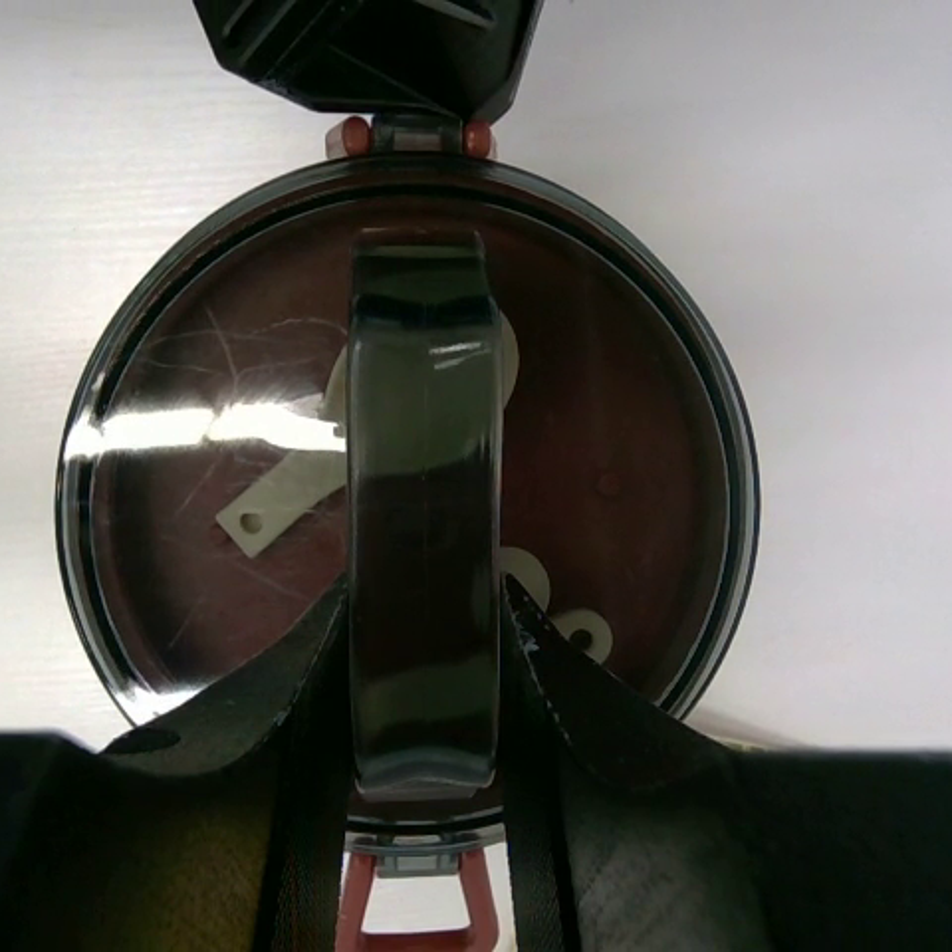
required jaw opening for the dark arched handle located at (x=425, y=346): 2 cm
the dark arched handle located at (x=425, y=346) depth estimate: 12 cm
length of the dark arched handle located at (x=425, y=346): 10 cm
